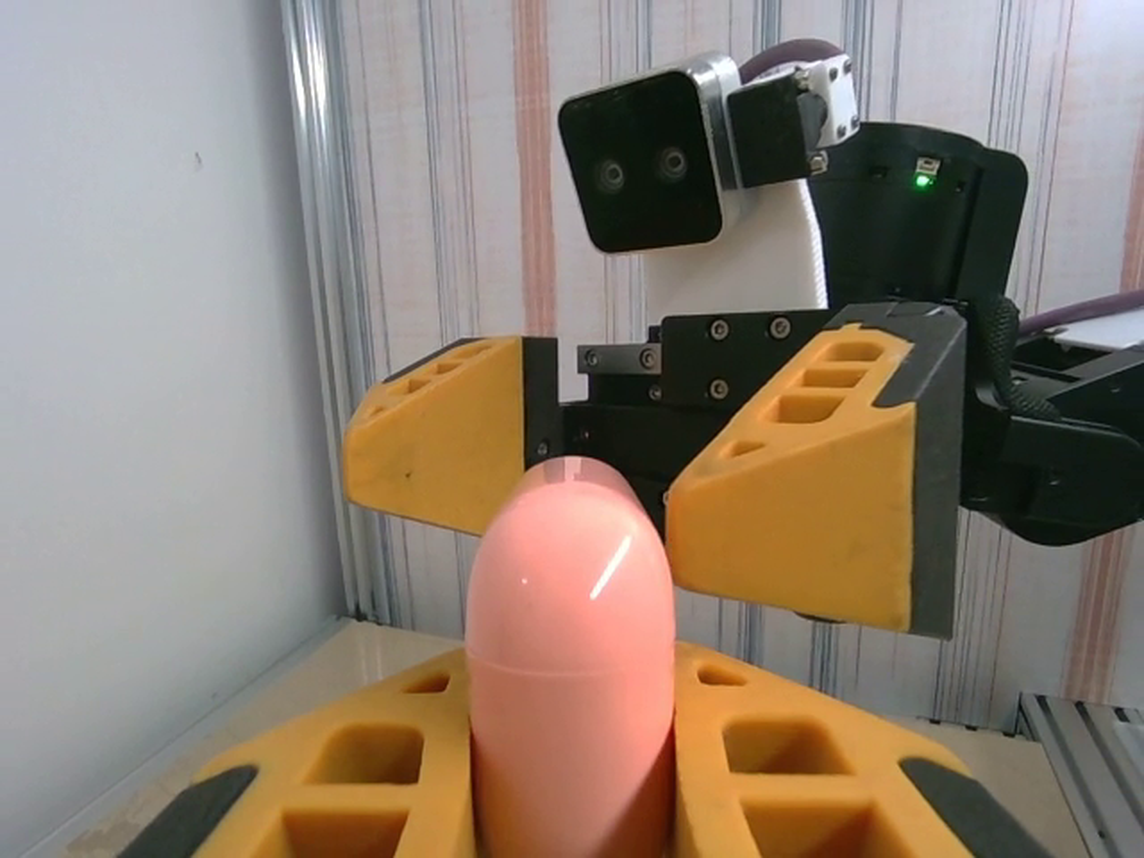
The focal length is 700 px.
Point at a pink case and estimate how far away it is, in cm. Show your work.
Location: (569, 639)
Edges: (469, 657), (672, 657)
Span in pixels = 672 − 469 = 203 px
Physical span ≈ 1.9 cm
Depth = focal length × physical span / span in pixels = 700 × 1.9 / 203 = 6.6 cm
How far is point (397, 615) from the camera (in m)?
0.89
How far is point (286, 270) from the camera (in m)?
0.82
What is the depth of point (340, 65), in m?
0.76
